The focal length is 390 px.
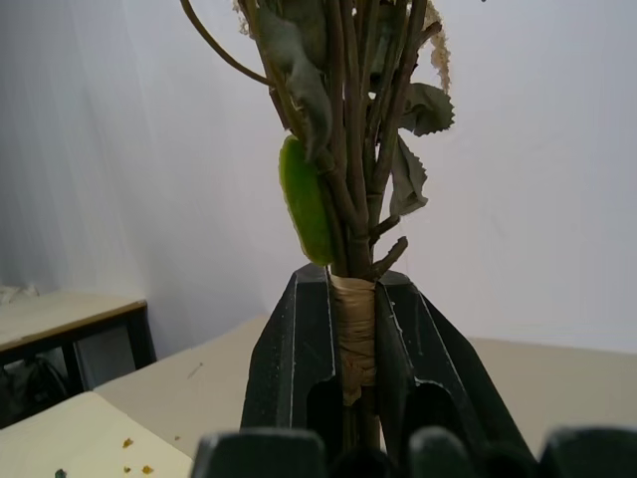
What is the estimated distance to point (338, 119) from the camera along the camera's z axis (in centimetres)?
7.4

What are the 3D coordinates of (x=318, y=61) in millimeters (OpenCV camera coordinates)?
(1, -33, 73)

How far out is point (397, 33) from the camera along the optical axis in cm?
7.9

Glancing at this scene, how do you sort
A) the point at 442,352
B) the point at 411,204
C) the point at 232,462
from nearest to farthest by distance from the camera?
the point at 232,462, the point at 442,352, the point at 411,204

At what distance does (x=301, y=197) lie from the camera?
7.6 cm

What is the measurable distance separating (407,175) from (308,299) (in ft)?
0.123

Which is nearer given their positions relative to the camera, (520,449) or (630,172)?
(520,449)

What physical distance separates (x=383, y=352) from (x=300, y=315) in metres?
0.018

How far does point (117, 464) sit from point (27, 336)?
67.8 cm

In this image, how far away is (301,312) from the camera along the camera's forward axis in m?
0.071

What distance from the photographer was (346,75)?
75mm

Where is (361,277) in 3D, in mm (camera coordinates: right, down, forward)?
(10, 8, 82)

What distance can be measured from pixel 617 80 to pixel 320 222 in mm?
512

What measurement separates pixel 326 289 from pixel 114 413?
0.597 meters

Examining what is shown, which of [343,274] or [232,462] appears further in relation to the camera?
[343,274]

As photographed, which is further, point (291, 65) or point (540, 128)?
point (540, 128)

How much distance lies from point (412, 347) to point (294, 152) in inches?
1.60

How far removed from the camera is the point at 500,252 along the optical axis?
0.543 metres

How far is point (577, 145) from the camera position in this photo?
46.1cm

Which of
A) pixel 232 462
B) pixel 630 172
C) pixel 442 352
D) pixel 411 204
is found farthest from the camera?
pixel 630 172

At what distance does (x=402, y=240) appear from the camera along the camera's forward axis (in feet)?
0.298

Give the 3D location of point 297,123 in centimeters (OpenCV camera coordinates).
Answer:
(-0.3, -2.2, 7.3)

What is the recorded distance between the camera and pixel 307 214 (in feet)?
0.254
